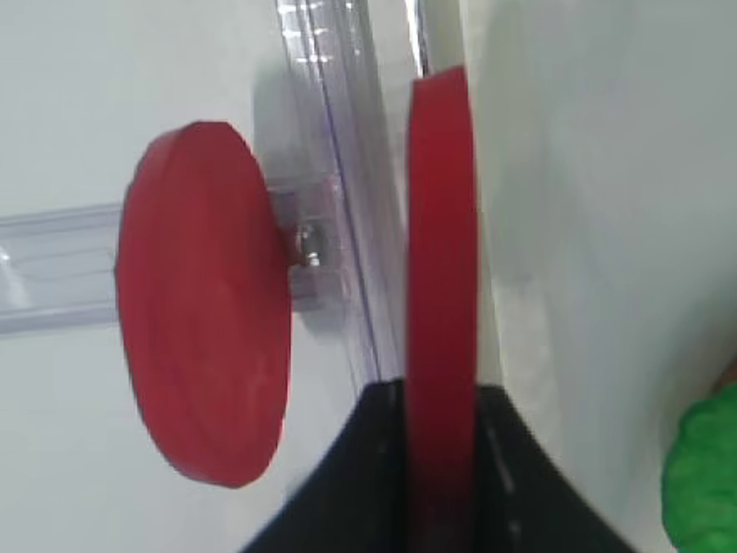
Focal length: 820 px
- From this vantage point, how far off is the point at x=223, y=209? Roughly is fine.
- Approx. 181 millimeters
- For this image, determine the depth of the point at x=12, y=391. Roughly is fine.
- Approx. 259 millimeters
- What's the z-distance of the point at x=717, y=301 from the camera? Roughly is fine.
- Approx. 221 millimeters
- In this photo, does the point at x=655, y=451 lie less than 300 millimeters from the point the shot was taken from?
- Yes
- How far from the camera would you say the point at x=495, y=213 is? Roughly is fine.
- Approx. 219 millimeters
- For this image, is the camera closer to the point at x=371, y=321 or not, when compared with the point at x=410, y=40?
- No
